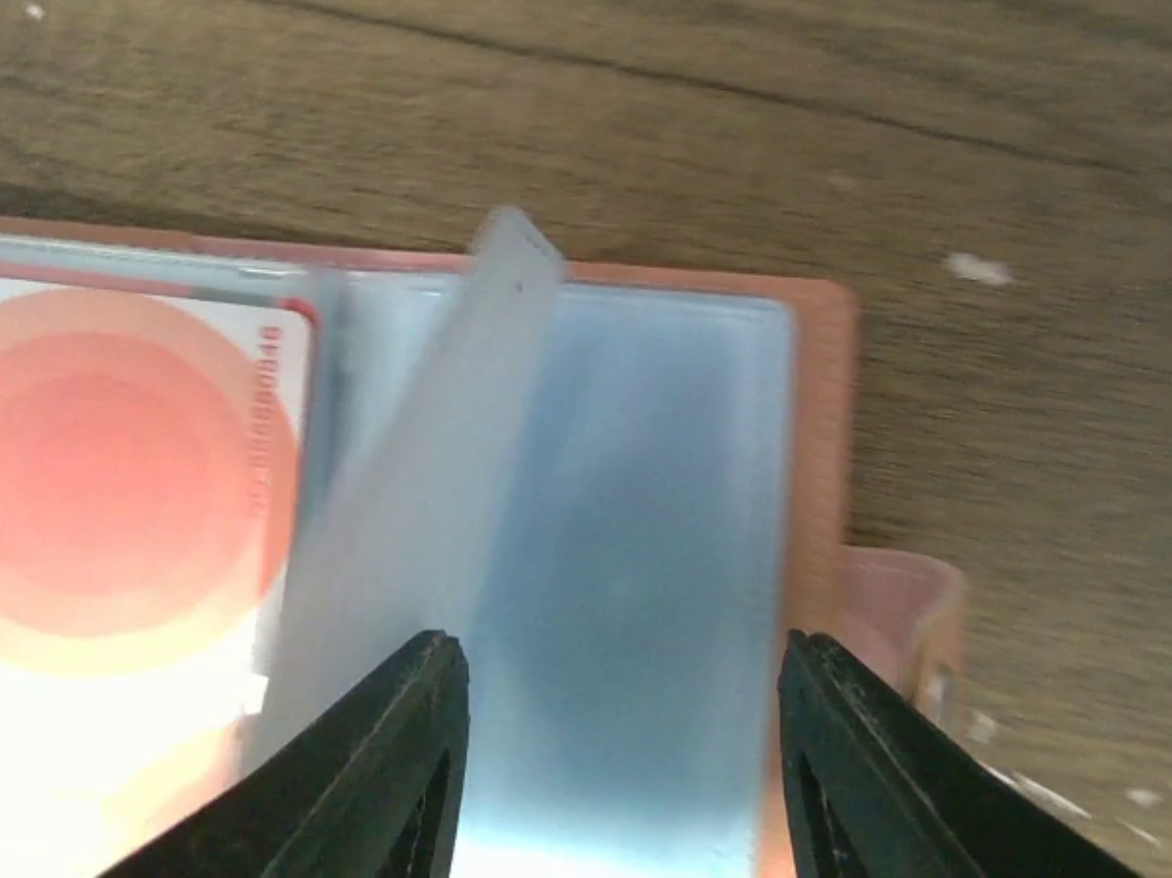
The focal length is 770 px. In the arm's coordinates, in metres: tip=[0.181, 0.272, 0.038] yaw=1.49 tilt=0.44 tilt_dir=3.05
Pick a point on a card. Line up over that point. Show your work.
Card: pixel (146, 410)
Spot straight below the gripper: (624, 637)
Error right in the image: about -0.067 m
Error up in the image: about 0.035 m
Image right, in the arm's axes = (cos(yaw), sin(yaw)) = (cos(1.49), sin(1.49)) = (0.081, 0.997)
Image up, in the arm's axes = (-sin(yaw), cos(yaw)) = (-0.997, 0.081)
Move = error right * image right + error up * image up = -0.067 * (0.081, 0.997) + 0.035 * (-0.997, 0.081) = (-0.040, -0.064) m
New position = tip + move = (0.181, 0.272) + (-0.040, -0.064) = (0.141, 0.208) m
Distance to move = sqrt((-0.040)^2 + (-0.064)^2) = 0.075 m
Lined up before the move (within 0.02 m)? 0.075 >= 0.02, so no
